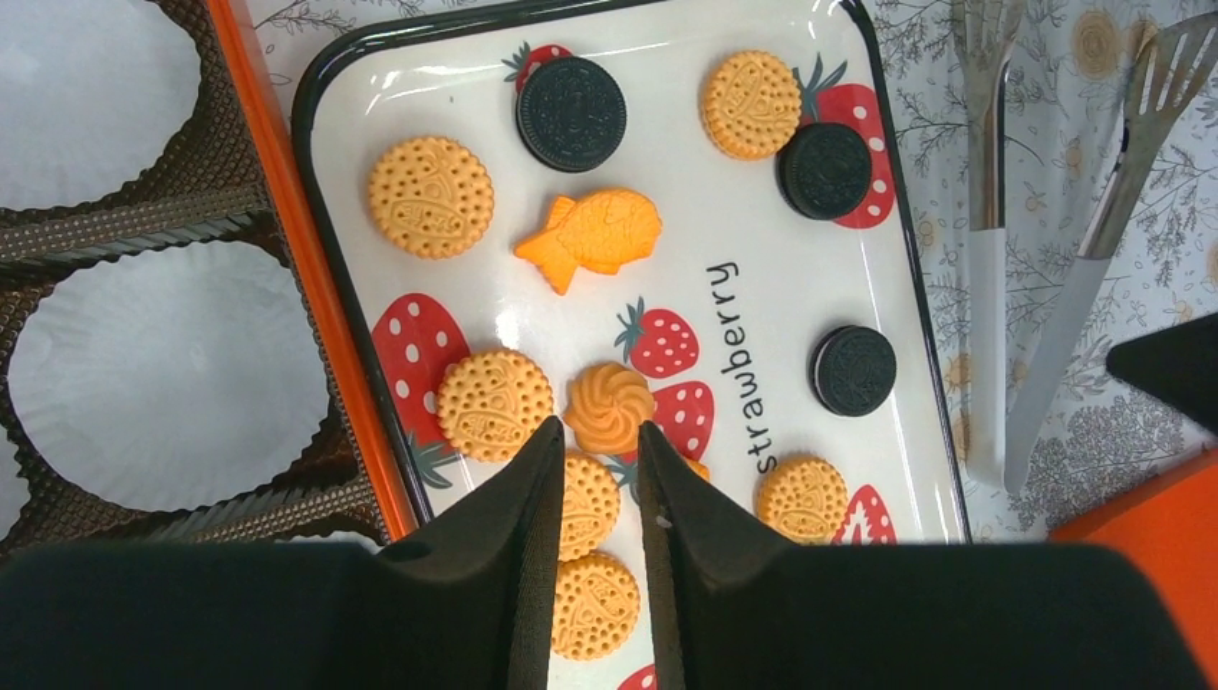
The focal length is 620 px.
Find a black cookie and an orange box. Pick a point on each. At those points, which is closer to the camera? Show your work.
Black cookie: pixel (569, 101), depth ≈ 25.7 cm
Orange box: pixel (1156, 525), depth ≈ 38.8 cm
Compare the depths: 25.7 < 38.8
Answer: black cookie
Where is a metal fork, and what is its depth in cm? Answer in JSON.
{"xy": [1181, 51], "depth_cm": 37.7}
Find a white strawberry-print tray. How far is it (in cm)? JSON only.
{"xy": [713, 315], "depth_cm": 29.4}
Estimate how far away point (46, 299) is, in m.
0.206
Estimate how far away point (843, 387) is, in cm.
30.6
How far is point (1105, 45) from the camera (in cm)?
36.0
